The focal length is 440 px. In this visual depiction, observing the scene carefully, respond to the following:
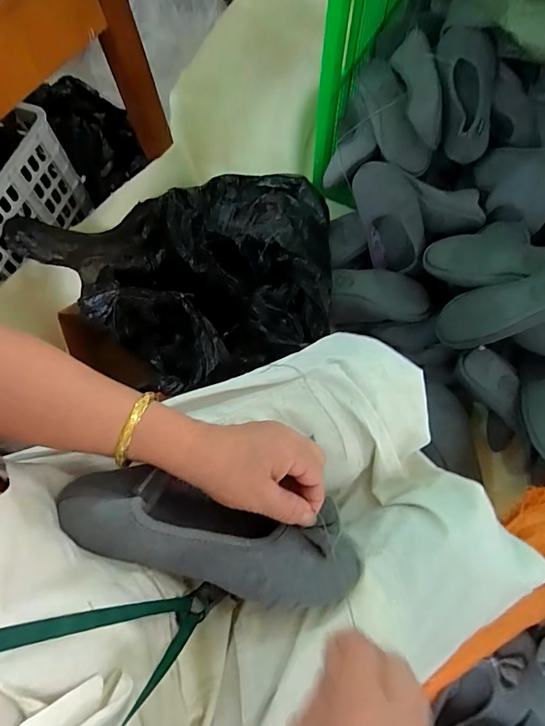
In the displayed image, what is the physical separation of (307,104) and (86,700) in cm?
113.8

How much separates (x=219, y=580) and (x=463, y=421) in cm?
64.1

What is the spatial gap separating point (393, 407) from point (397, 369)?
0.121 feet

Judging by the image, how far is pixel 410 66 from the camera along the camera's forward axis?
2.560 feet

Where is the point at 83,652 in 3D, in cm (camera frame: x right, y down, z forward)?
(-10.0, 15.4, 23.6)

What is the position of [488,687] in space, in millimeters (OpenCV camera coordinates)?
(306, 460, 628)

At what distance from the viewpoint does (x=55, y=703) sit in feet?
0.69

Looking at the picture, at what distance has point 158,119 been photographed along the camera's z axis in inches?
28.13

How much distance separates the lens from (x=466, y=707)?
0.63m

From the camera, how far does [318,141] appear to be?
902 mm

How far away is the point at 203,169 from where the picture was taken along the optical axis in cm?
105.0

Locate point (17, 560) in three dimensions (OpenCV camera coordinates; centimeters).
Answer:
(-13.1, 10.1, 22.7)

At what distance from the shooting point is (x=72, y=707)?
0.716 feet

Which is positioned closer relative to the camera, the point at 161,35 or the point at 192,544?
the point at 192,544

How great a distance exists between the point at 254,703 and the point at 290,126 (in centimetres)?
110.3

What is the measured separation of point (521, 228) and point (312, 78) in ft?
2.09

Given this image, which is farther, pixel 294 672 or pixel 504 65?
pixel 504 65

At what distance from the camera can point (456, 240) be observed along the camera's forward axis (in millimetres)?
757

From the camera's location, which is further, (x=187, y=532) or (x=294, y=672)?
(x=294, y=672)

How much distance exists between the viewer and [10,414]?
304 millimetres

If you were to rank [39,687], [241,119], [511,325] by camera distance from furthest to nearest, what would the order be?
1. [241,119]
2. [511,325]
3. [39,687]

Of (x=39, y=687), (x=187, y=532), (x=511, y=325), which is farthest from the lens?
(x=511, y=325)

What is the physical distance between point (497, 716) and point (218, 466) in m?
0.62
